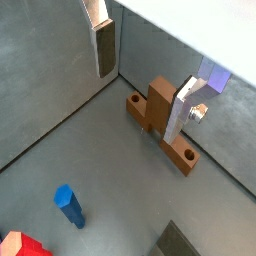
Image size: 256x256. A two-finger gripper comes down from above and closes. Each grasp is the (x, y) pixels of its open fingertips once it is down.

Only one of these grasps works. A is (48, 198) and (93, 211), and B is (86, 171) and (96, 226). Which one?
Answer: A

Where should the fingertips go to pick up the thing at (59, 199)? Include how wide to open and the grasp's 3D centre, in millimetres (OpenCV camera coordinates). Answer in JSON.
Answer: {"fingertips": [[55, 221], [82, 191]], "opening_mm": 43, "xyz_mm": [-75, 79, 213]}

